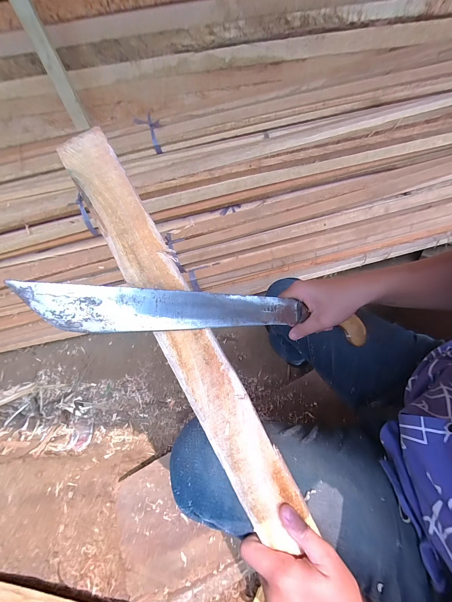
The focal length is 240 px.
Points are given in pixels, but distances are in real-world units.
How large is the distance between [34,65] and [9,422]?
4.351 ft

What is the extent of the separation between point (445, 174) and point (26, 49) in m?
1.354

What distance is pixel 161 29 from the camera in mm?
740

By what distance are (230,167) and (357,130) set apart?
0.369 m

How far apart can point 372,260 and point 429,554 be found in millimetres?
751

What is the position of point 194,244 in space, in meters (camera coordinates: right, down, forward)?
(-0.101, -0.179, 0.755)

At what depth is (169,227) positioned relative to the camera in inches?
32.47

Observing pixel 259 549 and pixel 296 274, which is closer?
pixel 259 549

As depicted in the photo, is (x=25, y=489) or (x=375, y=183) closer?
(x=375, y=183)

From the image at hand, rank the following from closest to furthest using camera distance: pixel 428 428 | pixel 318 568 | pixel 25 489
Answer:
pixel 318 568 → pixel 428 428 → pixel 25 489

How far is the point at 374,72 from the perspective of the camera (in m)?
0.722

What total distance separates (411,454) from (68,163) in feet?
1.732

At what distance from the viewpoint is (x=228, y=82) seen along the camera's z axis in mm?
836

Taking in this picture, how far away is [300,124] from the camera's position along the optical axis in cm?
75.9

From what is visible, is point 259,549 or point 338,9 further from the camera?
point 338,9

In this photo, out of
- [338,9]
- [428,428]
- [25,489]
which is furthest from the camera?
[25,489]

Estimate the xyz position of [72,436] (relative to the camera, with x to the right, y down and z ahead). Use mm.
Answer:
(-583, 514, 908)

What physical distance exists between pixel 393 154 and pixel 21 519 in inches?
61.66

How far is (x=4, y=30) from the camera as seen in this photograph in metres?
0.766

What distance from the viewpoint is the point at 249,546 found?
0.245 meters

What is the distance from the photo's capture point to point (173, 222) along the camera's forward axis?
2.668ft

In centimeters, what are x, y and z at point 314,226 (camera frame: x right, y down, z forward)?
(26.3, -22.3, 71.3)

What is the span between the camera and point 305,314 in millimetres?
326
